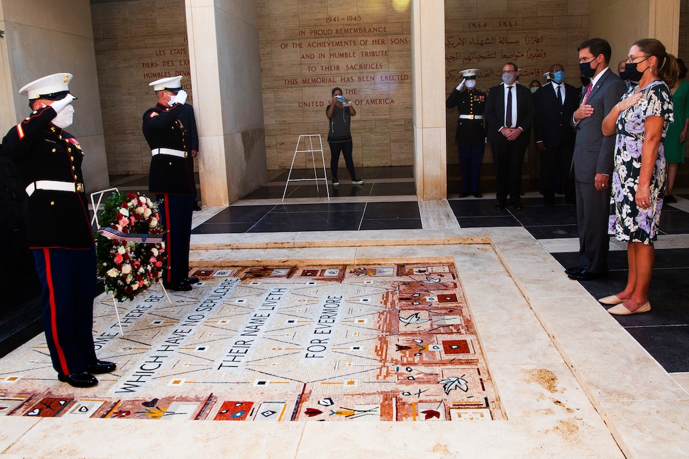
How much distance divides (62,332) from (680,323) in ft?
11.7

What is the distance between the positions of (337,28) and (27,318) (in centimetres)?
983

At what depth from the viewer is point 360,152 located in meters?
13.1

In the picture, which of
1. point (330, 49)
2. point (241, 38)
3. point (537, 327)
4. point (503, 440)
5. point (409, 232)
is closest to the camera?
point (503, 440)

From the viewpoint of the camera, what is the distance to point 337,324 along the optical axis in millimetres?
4283

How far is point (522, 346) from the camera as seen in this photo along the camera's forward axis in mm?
3564

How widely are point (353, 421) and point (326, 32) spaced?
1104 centimetres

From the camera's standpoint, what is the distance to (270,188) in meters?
10.5

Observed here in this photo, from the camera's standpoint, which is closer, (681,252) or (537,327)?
(537,327)

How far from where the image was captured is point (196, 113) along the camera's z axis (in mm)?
8738

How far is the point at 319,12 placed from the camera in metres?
12.7

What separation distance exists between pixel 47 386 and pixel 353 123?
10.1 m

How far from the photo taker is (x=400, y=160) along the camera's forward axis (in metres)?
13.1

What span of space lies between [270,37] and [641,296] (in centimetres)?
1063

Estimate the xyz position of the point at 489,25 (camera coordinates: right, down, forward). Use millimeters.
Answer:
(2914, -4115, 12269)

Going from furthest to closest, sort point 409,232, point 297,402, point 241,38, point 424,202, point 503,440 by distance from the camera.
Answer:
point 241,38 > point 424,202 > point 409,232 > point 297,402 > point 503,440

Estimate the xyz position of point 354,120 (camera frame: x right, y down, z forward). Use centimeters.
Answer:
(21, -231, 1303)

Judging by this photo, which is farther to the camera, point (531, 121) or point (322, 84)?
point (322, 84)

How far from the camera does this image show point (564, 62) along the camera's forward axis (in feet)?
40.0

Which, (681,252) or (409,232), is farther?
(409,232)

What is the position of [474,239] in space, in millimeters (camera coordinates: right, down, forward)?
(1294, 96, 6125)

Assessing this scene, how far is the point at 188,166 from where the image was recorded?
5.17m

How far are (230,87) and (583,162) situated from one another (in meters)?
6.13
